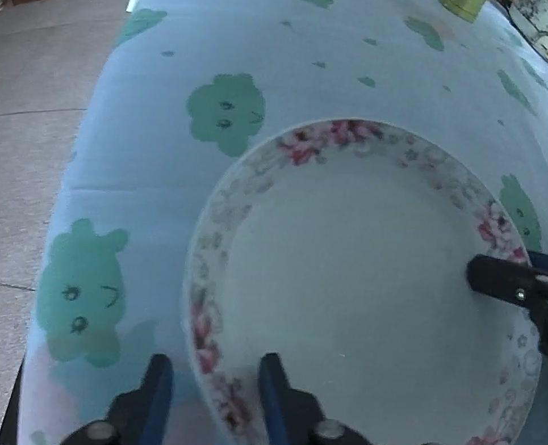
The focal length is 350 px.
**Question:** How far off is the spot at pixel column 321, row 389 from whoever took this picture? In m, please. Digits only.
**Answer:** 0.125

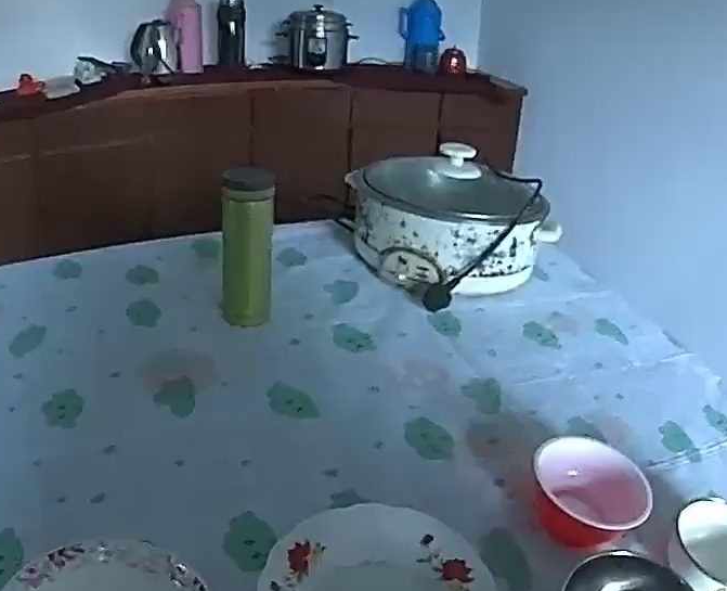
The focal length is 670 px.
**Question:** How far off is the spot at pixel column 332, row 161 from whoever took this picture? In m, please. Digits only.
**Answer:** 2.628

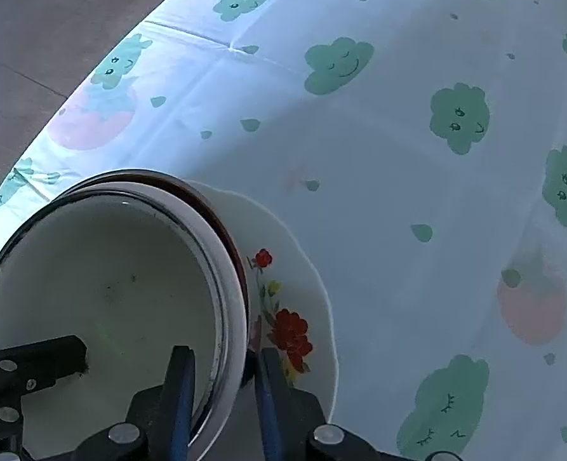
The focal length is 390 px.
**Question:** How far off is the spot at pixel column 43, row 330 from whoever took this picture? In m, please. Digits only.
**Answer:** 0.145

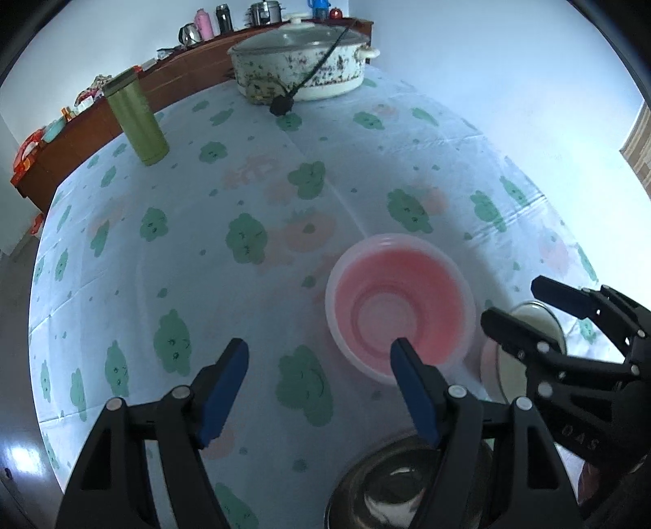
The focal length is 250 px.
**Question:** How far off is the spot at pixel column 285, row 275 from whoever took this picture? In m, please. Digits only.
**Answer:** 0.237

